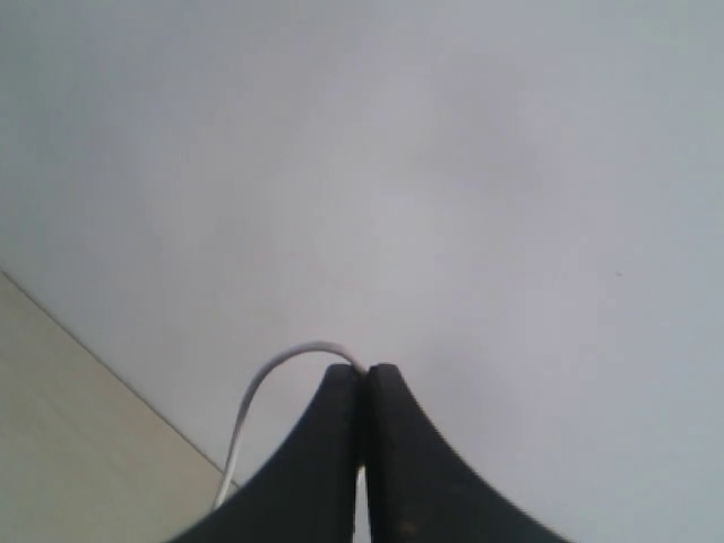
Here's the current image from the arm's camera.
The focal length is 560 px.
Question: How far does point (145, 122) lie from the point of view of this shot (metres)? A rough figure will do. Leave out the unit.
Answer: 0.70

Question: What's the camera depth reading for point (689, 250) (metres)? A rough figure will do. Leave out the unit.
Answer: 0.44

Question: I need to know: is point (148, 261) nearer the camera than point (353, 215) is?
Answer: No.

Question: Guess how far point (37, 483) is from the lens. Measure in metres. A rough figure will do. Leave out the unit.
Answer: 0.69

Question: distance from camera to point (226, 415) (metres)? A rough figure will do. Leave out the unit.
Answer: 0.76

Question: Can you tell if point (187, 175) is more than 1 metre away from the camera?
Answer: No.

